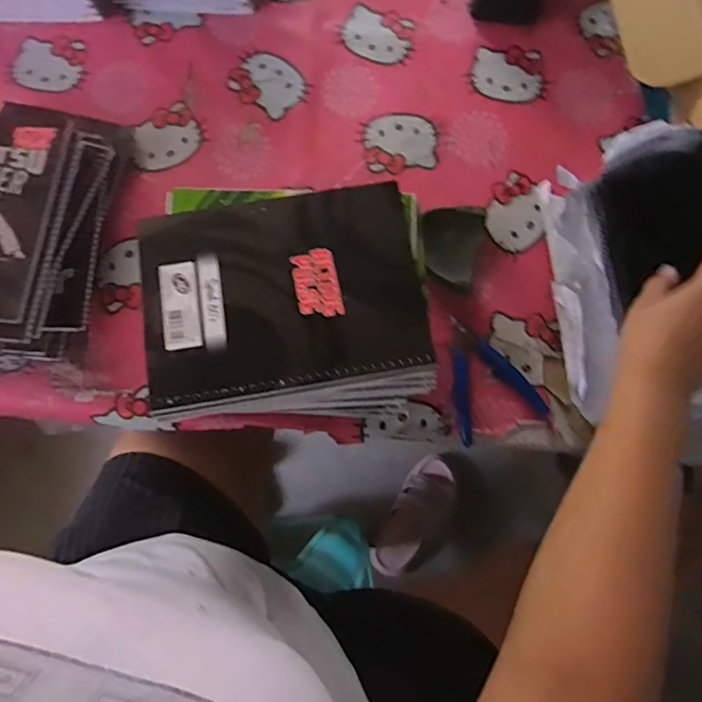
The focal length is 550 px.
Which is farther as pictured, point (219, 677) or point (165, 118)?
point (165, 118)

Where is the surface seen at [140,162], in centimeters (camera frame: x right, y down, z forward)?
(-22.3, -20.0, 57.7)

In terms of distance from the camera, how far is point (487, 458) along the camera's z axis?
3.718 feet

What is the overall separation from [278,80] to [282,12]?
9.5cm

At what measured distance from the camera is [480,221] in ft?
1.80

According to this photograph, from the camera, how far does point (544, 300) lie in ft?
1.78

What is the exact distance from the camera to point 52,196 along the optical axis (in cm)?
48.9

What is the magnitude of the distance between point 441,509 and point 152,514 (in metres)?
0.73

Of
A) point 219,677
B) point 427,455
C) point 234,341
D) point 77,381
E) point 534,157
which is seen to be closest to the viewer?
point 219,677

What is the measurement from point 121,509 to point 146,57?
496mm

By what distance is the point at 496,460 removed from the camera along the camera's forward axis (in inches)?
44.30

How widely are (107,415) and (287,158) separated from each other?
0.32 meters

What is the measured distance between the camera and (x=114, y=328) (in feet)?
1.76

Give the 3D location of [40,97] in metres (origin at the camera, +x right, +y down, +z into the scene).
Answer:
(-0.344, -0.282, 0.605)

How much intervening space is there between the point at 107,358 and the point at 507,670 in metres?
0.42

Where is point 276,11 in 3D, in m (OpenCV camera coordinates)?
(-0.086, -0.393, 0.630)

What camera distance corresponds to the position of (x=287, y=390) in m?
0.38

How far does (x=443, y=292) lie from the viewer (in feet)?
1.78

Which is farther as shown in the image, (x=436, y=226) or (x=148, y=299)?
(x=436, y=226)

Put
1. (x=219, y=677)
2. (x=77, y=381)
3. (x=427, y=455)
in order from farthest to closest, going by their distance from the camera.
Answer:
(x=427, y=455)
(x=77, y=381)
(x=219, y=677)

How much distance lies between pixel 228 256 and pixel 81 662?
26.2 centimetres

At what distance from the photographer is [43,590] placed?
27.1 cm

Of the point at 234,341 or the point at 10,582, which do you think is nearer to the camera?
the point at 10,582
